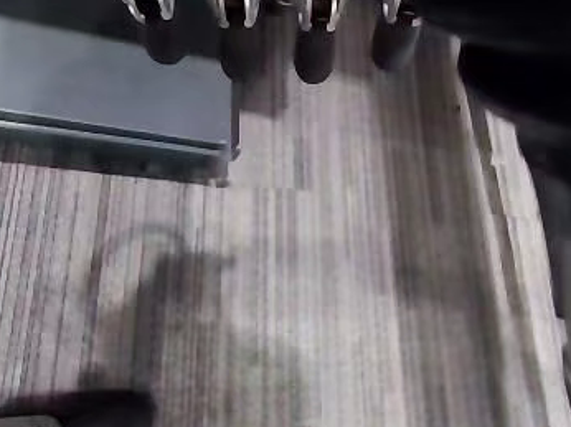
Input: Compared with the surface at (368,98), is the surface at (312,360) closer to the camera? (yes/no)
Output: Yes
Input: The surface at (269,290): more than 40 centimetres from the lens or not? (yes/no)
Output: Yes
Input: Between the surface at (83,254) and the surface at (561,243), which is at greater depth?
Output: The surface at (83,254)
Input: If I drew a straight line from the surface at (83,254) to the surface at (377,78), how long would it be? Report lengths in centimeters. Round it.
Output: 54 centimetres
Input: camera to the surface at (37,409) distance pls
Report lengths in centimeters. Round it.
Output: 54 centimetres
